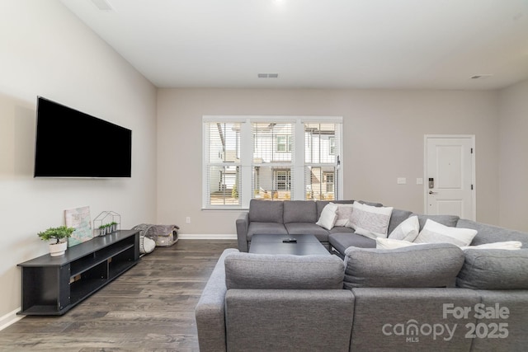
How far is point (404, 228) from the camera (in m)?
2.38
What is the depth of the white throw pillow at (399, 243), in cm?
161.1
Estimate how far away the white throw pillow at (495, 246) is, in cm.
143.4
